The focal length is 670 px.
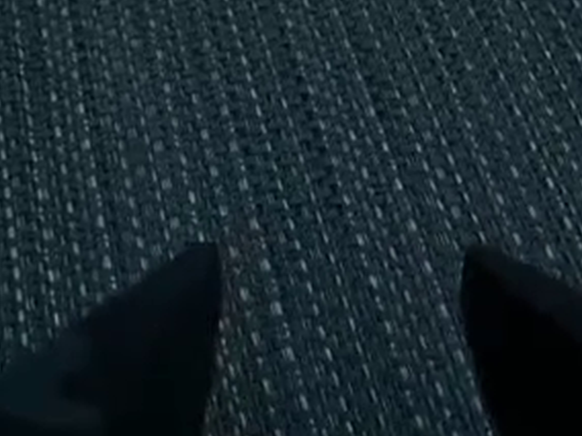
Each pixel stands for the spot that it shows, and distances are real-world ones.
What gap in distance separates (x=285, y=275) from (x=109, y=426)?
91 mm

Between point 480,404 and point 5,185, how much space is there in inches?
4.53

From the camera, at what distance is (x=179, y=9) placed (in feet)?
0.564

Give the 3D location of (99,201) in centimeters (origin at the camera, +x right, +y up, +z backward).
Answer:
(-4.4, 0.4, -15.2)

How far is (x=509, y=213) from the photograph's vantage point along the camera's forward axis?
15.8 cm

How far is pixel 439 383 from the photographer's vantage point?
14.2cm

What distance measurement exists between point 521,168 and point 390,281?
0.044m

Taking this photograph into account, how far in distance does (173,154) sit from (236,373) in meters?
0.053

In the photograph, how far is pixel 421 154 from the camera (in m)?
0.160

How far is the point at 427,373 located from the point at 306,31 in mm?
89

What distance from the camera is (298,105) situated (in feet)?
0.534

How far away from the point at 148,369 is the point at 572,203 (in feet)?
0.407

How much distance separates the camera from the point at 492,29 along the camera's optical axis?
17.4cm

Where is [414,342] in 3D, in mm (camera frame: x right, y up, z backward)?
(26, -26, -145)

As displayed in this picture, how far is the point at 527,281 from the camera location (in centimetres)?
9.1

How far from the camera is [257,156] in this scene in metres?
0.158

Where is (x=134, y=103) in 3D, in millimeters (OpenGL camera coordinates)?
(-39, 28, -161)

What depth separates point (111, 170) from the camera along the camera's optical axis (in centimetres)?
15.5
